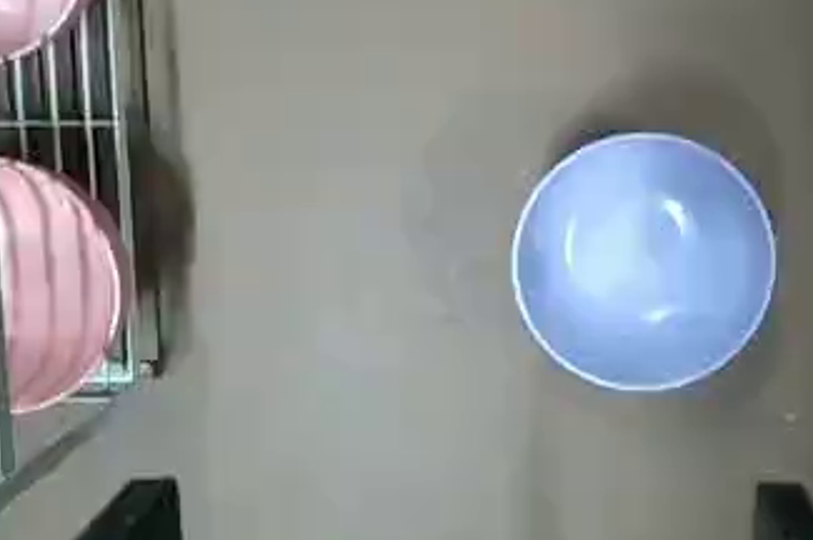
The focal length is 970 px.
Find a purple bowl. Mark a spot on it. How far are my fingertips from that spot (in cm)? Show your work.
Where the fingertips would meet: pixel (473, 498), depth ≈ 15.6 cm
Purple bowl: pixel (641, 263), depth ≈ 54.0 cm
Ahead = object depth - fingertip depth = 54.0 - 15.6 = 38.4 cm
Right of the fingertips ≈ 7.3 cm
Down from the fingertips ≈ -0.6 cm
Total distance = √(ahead² + right² + down²) = √(38.4² + 7.3² + (-0.6)²) = 39.1 cm
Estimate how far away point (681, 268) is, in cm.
53.7
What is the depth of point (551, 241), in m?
0.530
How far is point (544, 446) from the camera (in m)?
0.569
